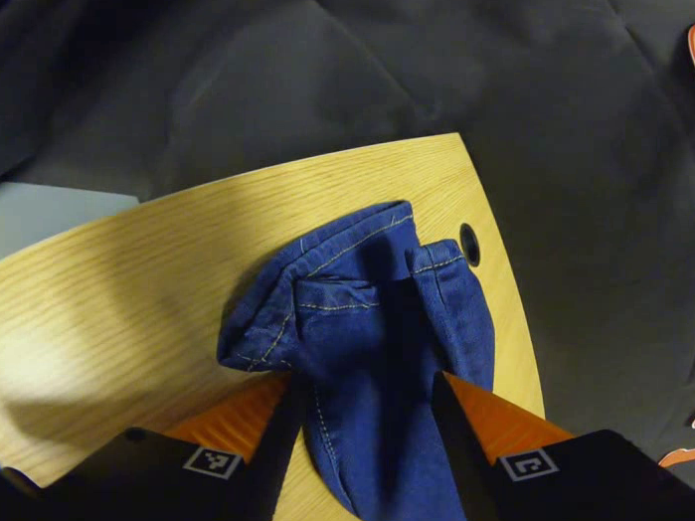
[request] Calculate the distance from the black cloth wall @ (x=350, y=41) to the point at (x=528, y=267).
[reply] Estimated: 20.0 inches.
[request] Depth to the black cloth wall @ (x=350, y=41), please.
[reply] Maybe 14.4 inches.
[request] Quick one: the point at (x=538, y=170) or the point at (x=198, y=125), which is farther out from the camera?
[reply] The more distant is the point at (x=198, y=125).
[request] The point at (x=621, y=299) is how far from the camera?
[reply] 14.5 inches.
[request] Between the point at (x=528, y=267) and the point at (x=591, y=82), what's closest to the camera?
[reply] Should be the point at (x=591, y=82).
[request] How far does the camera sit from the point at (x=542, y=284)?
[reply] 18.8 inches.
[request] For this image, determine the depth of the point at (x=391, y=112).
[reply] About 17.5 inches.
